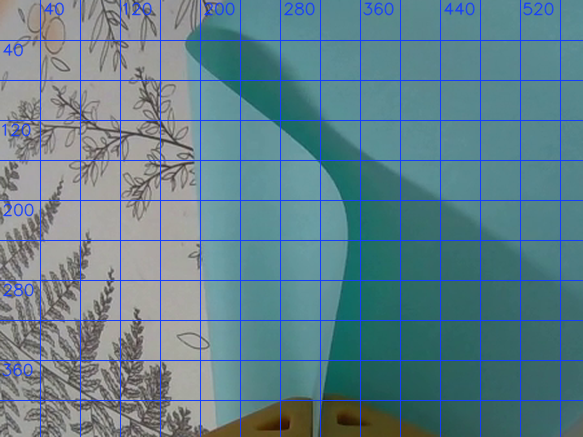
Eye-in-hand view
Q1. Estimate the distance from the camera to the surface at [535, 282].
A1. 7.5 centimetres.

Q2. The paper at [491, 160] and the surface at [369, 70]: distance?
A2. 2.7 centimetres.

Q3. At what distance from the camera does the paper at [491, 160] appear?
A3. 7.8 centimetres.

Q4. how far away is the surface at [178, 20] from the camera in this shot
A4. 11.8 centimetres.

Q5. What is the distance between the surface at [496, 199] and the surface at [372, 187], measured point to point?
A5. 2.1 centimetres.

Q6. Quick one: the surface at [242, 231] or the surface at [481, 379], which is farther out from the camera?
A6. The surface at [242, 231].

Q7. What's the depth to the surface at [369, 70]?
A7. 9.0 centimetres.

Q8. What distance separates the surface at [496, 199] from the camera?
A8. 7.8 centimetres.

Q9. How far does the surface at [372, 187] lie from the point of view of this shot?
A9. 8.9 centimetres.

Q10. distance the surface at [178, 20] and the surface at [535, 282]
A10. 9.3 centimetres.

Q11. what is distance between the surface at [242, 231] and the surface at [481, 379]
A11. 5.3 centimetres.

